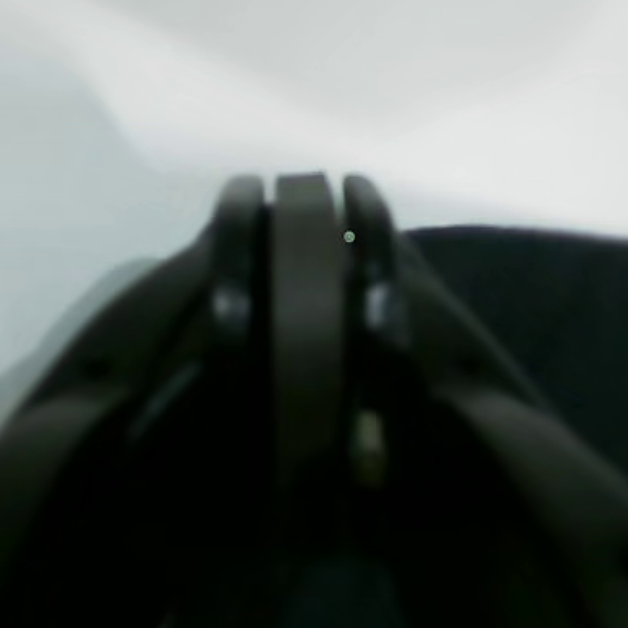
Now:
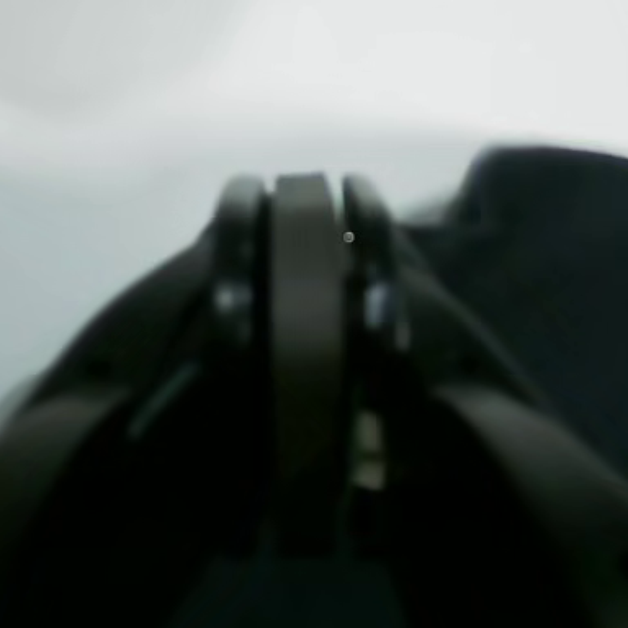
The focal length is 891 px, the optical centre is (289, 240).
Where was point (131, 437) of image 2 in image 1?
on the gripper
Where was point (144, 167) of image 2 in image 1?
[433, 194]
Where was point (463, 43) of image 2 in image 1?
out of view
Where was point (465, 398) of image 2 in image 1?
on the gripper
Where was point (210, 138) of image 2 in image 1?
[517, 163]
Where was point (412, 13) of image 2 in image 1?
out of view
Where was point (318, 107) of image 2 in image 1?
out of view
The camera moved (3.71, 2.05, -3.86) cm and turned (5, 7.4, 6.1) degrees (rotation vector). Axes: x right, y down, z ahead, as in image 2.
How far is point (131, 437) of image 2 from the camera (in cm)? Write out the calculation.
Same point in image 1: it moves with the camera, so can't triangulate
Estimated depth ≈ 7.7 cm
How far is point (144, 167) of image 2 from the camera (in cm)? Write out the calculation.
Same point in image 1: (433, 194)
Lens distortion: small
Corrected for the turn = (433, 194) rotated by (-5, -7.4, -6.1) degrees = (315, 263)
Parallax in x = 315 - 144 = 171 px
Pixels from centre = 315 - 289 = 26 px
Depth = (focal length * move right - pixels from centre * move ahead) / parallax = (891 * 3.71 - 26 * (-3.86)) / 171 = (3305.61 - (-100.36)) / 171 = 3405.97 / 171 = 19.9 cm
